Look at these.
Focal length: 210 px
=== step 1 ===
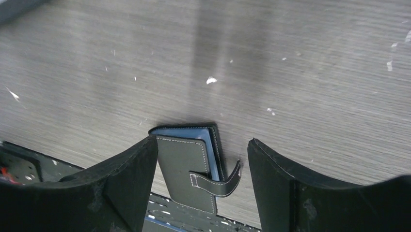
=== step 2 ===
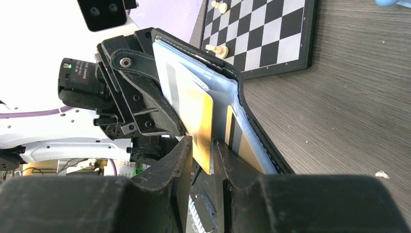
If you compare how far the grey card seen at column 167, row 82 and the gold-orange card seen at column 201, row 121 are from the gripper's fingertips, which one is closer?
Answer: gold-orange card
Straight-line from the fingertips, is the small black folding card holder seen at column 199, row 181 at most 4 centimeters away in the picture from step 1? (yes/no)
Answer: no
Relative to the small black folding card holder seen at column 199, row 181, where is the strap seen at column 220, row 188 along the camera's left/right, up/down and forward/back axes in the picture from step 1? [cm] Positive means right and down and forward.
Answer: 2.2, 0.3, -1.5
